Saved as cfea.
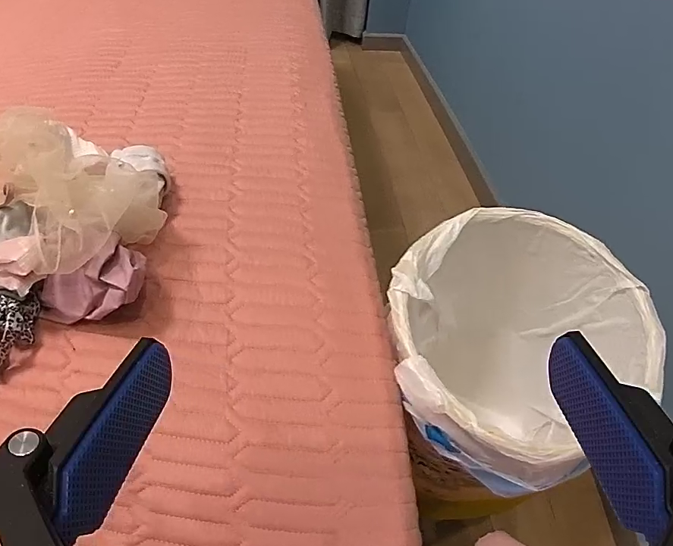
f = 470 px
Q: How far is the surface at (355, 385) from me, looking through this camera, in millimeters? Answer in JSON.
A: {"estimate_mm": 333}
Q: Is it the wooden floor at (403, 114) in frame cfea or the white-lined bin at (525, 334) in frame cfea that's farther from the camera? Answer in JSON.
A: {"estimate": "wooden floor"}
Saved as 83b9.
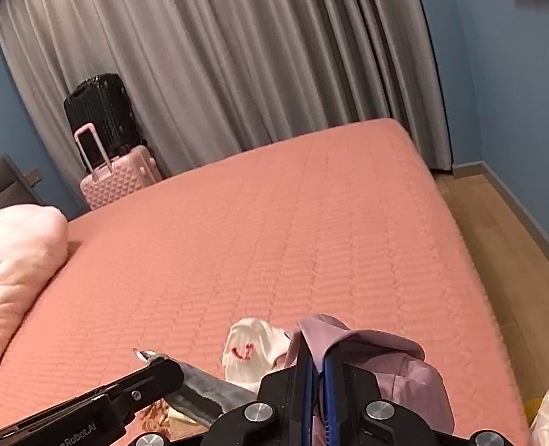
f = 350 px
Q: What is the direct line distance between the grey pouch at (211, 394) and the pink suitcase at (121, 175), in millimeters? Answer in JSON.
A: {"estimate_mm": 1790}
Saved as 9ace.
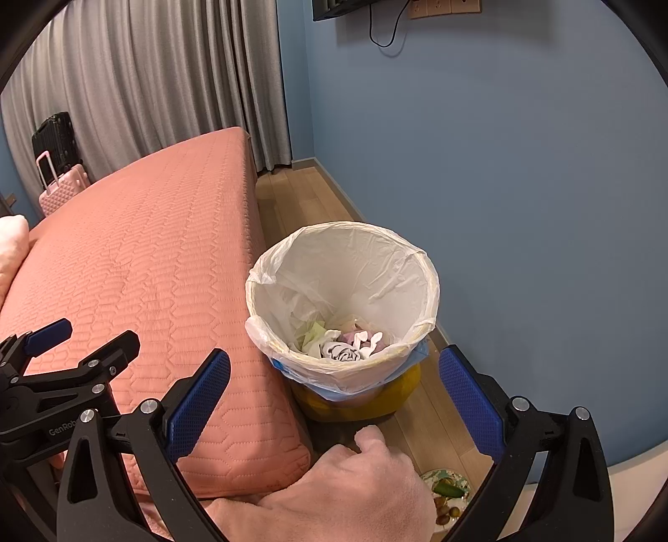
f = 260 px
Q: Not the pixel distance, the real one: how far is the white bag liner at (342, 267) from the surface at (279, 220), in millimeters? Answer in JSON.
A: {"estimate_mm": 981}
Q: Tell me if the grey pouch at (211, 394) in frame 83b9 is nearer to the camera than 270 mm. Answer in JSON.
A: {"estimate": true}
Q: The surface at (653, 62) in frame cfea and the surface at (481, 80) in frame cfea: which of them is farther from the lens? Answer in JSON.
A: {"estimate": "surface at (481, 80) in frame cfea"}
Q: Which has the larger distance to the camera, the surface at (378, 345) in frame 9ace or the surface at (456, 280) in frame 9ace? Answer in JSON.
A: {"estimate": "surface at (456, 280) in frame 9ace"}
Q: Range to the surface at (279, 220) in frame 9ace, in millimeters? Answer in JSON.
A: {"estimate_mm": 1342}
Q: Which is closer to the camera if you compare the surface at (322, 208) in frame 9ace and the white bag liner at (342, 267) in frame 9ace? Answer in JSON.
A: {"estimate": "white bag liner at (342, 267) in frame 9ace"}
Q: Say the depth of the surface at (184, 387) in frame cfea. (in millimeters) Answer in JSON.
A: {"estimate_mm": 313}
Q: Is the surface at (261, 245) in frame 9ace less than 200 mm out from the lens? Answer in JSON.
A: {"estimate": false}
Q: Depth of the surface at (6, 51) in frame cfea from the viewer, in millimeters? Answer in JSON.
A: {"estimate_mm": 632}
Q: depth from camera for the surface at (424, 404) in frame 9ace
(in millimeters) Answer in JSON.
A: {"estimate_mm": 679}
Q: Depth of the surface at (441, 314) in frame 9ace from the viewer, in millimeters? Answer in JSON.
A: {"estimate_mm": 777}
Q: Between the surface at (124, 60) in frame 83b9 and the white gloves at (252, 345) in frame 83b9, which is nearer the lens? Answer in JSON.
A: {"estimate": "white gloves at (252, 345) in frame 83b9"}
